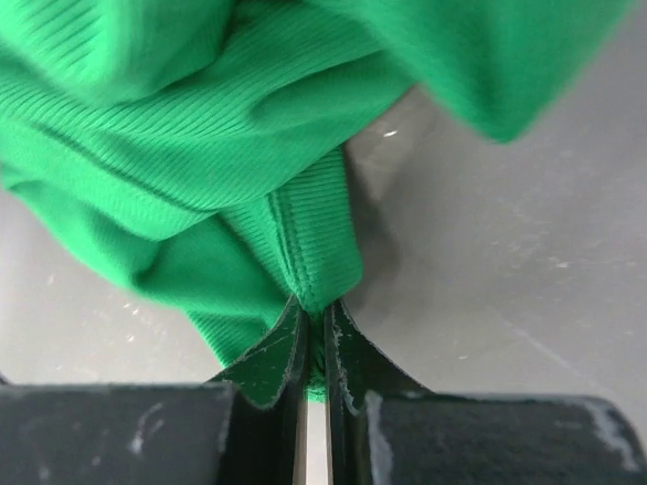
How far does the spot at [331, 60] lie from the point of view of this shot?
110 millimetres
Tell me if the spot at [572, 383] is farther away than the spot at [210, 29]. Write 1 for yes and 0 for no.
1
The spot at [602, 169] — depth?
120 millimetres
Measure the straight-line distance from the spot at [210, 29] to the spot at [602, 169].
111 millimetres
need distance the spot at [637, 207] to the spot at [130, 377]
208 millimetres
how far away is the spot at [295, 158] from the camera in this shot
122 millimetres
